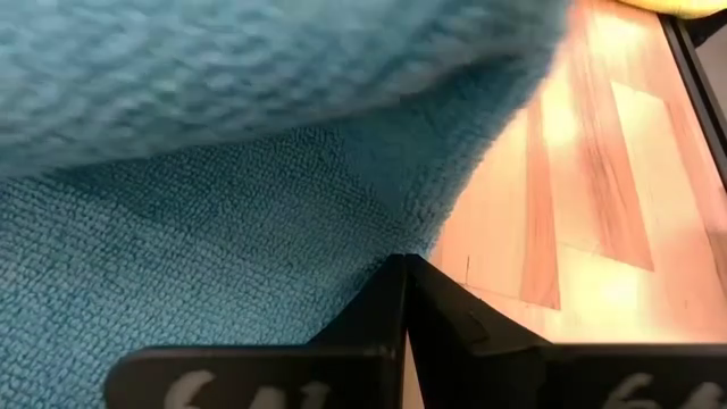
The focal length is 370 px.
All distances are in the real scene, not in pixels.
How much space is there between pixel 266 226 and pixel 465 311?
6.2 centimetres

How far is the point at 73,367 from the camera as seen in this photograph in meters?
0.086

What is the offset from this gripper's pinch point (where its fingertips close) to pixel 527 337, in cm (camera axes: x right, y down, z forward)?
(1.6, 0.2, -5.0)

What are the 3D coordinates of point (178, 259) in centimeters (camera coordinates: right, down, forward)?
(-5.1, 1.4, 9.9)

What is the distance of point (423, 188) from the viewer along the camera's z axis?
0.381 ft

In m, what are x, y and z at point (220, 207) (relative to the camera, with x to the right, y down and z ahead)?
(-0.041, 0.000, 0.104)

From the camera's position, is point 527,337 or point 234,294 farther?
point 234,294

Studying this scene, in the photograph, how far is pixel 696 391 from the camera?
35mm

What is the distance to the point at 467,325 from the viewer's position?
64 mm

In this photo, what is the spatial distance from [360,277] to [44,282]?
80 millimetres

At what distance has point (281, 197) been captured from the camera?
0.109 m

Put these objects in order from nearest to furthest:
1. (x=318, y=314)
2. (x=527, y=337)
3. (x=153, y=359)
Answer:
1. (x=153, y=359)
2. (x=527, y=337)
3. (x=318, y=314)

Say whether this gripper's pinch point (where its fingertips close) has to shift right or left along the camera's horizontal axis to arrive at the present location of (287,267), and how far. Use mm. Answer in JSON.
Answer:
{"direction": "left", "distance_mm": 33}

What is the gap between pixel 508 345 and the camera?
57 millimetres

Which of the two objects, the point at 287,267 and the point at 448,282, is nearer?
the point at 448,282

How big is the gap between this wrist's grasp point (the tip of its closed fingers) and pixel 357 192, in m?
0.028

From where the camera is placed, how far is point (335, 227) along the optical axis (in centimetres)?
11.2

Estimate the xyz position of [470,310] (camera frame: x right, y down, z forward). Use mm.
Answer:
(20, 20, 70)

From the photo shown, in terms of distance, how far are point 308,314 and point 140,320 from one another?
0.140 feet

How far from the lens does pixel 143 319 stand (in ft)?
0.305

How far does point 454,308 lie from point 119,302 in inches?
3.26

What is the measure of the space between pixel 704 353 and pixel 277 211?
9.5 cm

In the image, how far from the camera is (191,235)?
0.333 feet

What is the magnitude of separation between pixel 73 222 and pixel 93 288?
0.018 m

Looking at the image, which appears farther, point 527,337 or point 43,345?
point 43,345

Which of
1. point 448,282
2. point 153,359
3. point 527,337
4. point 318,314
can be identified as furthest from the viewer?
point 318,314
